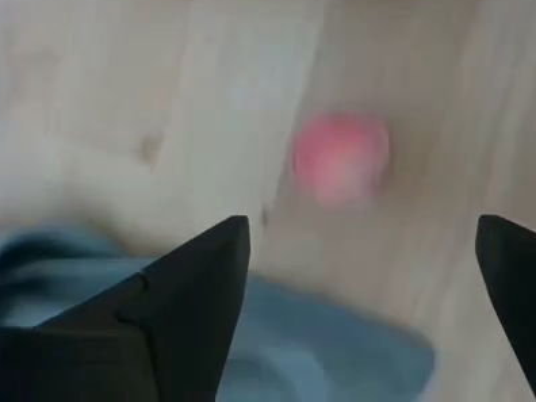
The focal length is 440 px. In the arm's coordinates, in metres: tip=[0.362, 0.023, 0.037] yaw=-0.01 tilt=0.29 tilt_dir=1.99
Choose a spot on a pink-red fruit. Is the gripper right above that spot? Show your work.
Pink-red fruit: at (340, 159)
Where the gripper would land: (372, 206)
Error right in the picture: about -0.010 m
Error up in the picture: about 0.017 m
Picture right, in the arm's axes = (cos(yaw), sin(yaw)) = (cos(-0.01), sin(-0.01)) = (1.000, -0.010)
Picture up, in the arm's axes = (-sin(yaw), cos(yaw)) = (0.010, 1.000)
Move = error right * picture right + error up * picture up = -0.010 * (1.000, -0.010) + 0.017 * (0.010, 1.000) = (-0.010, 0.017) m
New position = tip + move = (0.362, 0.023) + (-0.010, 0.017) = (0.352, 0.040) m
Length of the move = sqrt((-0.010)^2 + 0.017^2) = 0.01972 m
Lined up (within 0.02 m)? 0.01972 < 0.02, so yes
